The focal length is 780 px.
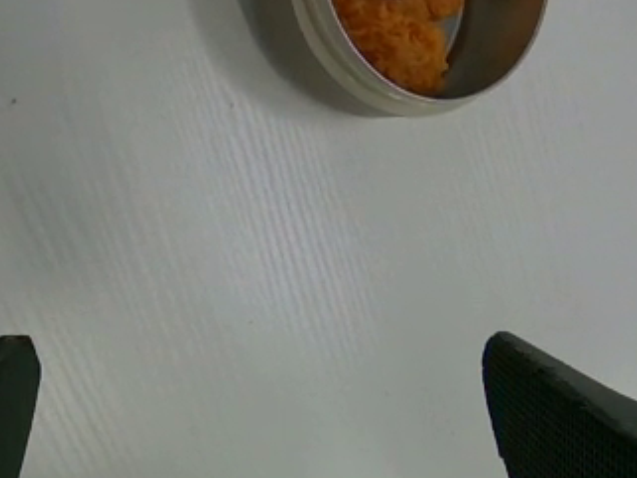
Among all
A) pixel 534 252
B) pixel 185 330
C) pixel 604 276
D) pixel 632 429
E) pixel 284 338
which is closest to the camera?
pixel 632 429

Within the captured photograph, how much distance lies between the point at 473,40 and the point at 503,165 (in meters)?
0.068

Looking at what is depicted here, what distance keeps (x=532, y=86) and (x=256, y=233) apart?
0.165 metres

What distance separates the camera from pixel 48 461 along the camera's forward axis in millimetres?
288

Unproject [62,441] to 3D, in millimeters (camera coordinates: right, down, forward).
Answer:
(-99, 78, 291)

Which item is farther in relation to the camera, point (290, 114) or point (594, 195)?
point (594, 195)

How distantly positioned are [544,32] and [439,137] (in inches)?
3.23

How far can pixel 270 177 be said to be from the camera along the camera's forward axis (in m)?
0.327

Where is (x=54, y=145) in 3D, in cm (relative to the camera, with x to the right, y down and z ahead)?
(-9.8, -3.5, 28.1)

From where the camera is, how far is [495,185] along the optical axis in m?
0.389

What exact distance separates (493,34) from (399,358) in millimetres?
151

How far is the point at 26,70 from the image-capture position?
0.899 ft

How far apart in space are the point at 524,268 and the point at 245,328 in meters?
0.156

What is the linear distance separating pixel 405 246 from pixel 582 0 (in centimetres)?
16.1

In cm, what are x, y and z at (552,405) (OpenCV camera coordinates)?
(3.4, 2.4, 11.6)

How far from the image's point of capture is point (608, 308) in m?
0.436

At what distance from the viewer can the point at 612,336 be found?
0.440 meters

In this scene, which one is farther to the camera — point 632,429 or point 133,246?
point 133,246

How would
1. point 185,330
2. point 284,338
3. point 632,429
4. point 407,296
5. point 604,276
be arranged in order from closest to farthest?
1. point 632,429
2. point 185,330
3. point 284,338
4. point 407,296
5. point 604,276

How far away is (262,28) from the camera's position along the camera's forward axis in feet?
1.048

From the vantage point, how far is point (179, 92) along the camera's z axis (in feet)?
0.997

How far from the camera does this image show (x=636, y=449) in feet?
0.299

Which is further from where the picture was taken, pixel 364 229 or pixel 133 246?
pixel 364 229
